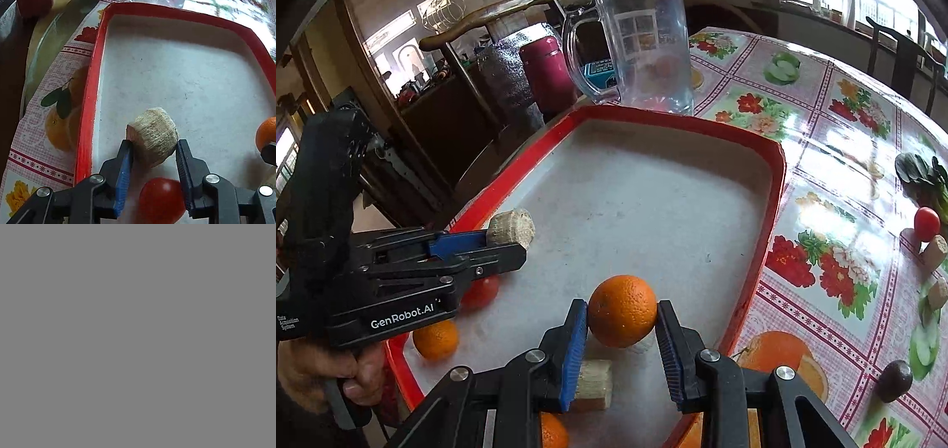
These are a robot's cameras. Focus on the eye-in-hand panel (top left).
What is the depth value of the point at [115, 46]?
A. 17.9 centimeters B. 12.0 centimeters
A.
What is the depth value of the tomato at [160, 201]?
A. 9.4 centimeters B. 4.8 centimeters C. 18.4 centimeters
A.
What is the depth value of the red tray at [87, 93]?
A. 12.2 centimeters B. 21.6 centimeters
A.
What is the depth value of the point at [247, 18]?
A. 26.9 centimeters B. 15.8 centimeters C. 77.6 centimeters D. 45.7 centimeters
A.
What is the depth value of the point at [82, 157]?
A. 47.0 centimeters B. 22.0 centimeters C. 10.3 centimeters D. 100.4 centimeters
C.
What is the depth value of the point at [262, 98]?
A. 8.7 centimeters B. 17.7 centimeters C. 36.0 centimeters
B.
